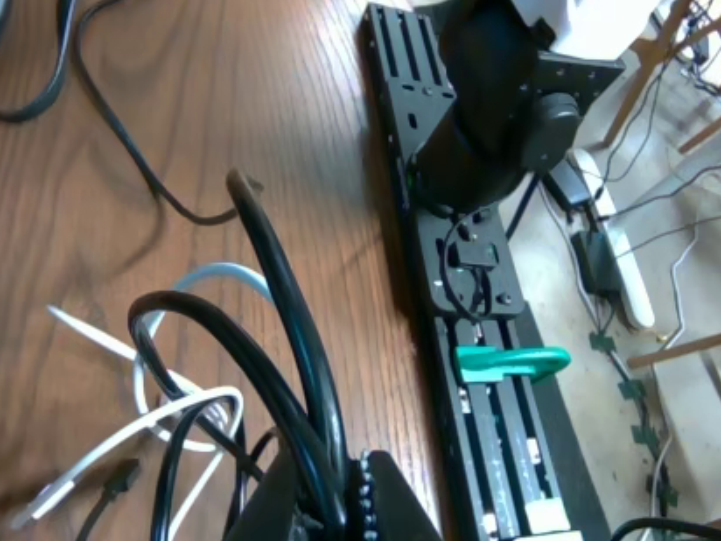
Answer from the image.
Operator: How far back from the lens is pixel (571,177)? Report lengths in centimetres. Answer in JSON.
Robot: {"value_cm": 198.6}
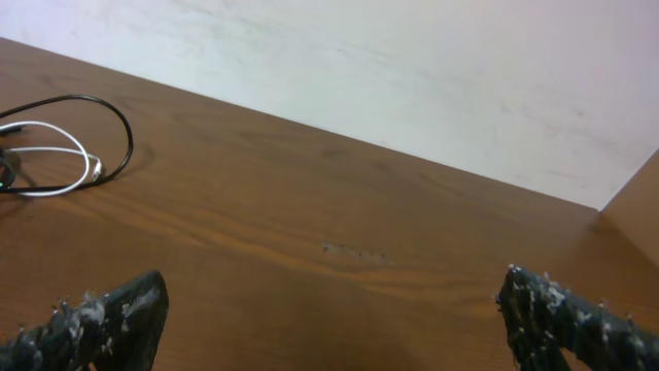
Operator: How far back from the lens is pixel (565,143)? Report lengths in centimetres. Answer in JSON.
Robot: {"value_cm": 56.4}
